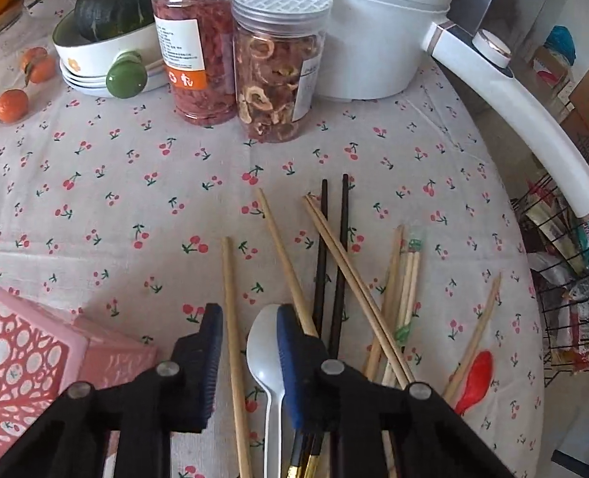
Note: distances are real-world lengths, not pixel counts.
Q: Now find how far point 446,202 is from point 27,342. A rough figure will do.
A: Roughly 285 millimetres.
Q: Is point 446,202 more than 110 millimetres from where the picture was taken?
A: Yes.
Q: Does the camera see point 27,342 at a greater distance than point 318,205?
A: No.
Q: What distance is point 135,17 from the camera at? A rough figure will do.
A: Roughly 167 millimetres.
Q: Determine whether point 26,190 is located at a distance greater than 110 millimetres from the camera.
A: Yes.
